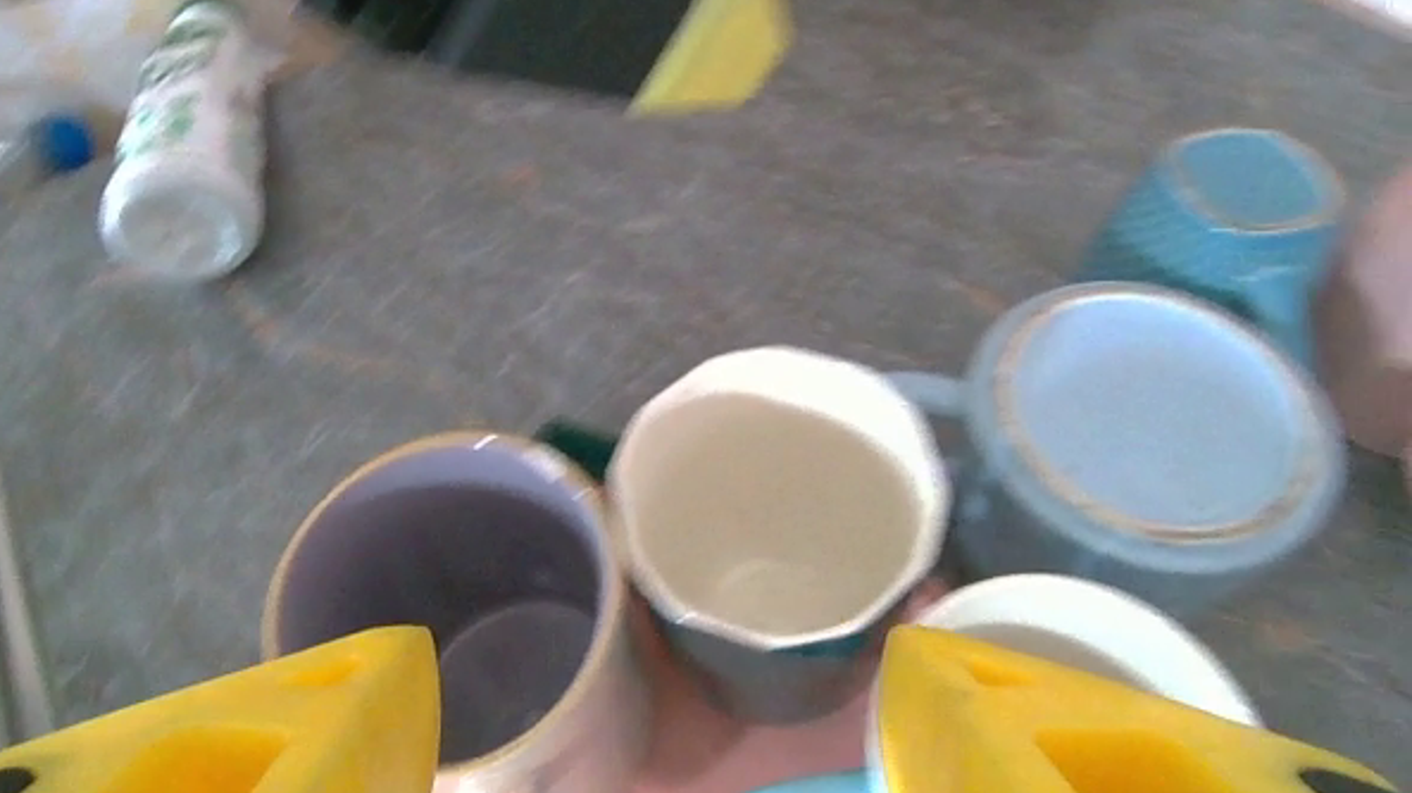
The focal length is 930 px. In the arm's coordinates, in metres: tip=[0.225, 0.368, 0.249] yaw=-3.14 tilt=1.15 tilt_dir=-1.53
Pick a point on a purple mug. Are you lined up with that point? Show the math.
Purple mug: pixel (446, 591)
Spot straight below the gripper: below the image
Offset right in the image ≈ -0.084 m
Offset up in the image ≈ 0.090 m
Image right, in the arm's axes = (cos(yaw), sin(yaw)) = (cos(-3.14), sin(-3.14)) = (-1.000, -0.002)
Image up, in the arm's axes = (-sin(yaw), cos(yaw)) = (0.002, -1.000)
Move = offset right × image right + offset up × image up = -0.084 × (-1.000, -0.002) + 0.090 × (0.002, -1.000) = (0.084, -0.090) m
New position = tip + move = (0.225, 0.368) + (0.084, -0.090) = (0.309, 0.278) m
Distance to move = √(0.084² + (-0.090)²) = 0.123 m
Lined up (within 0.02 m)? 0.123 ≥ 0.02, so no
